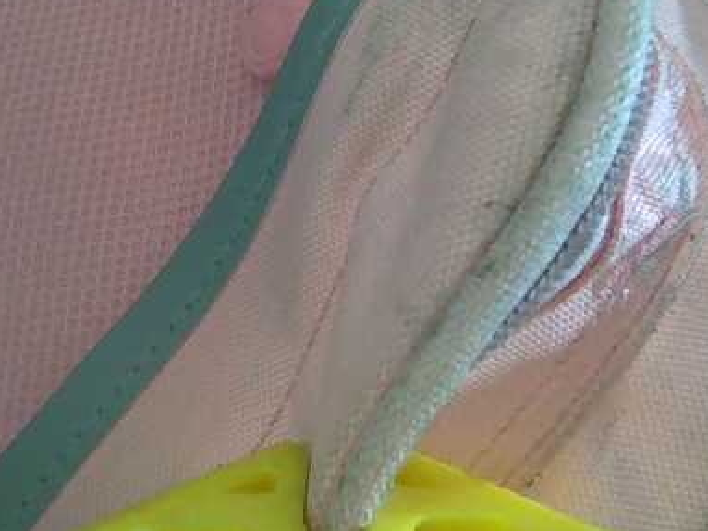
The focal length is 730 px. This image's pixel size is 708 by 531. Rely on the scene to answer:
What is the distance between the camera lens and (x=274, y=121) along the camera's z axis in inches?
4.65

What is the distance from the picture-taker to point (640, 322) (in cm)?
10.2

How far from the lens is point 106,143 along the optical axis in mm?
127

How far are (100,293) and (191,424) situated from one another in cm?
3.2

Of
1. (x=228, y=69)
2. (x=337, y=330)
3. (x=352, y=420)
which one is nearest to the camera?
(x=352, y=420)

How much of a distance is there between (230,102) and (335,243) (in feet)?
0.13

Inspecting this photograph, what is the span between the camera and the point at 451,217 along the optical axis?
8.1 centimetres

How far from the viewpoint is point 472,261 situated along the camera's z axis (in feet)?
0.26

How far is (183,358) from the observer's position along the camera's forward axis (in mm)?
114

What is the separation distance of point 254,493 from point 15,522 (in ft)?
0.19

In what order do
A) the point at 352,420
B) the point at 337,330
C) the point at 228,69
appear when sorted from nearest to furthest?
the point at 352,420 → the point at 337,330 → the point at 228,69

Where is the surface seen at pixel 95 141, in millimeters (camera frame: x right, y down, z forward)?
(-47, -22, 128)

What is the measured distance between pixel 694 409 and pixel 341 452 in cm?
5.6

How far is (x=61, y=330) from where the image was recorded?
0.413ft

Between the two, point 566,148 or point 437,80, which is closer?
point 566,148

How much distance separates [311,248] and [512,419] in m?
0.04

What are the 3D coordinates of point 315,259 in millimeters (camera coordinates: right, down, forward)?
(-6, -1, 106)

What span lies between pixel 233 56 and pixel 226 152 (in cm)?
1.8

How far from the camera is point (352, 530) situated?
0.07 meters

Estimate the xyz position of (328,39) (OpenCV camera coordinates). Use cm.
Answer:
(-0.4, -3.6, 11.4)

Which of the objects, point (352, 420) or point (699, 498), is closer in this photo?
point (352, 420)

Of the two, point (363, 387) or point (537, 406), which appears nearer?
point (363, 387)

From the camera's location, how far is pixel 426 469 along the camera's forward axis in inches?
3.29
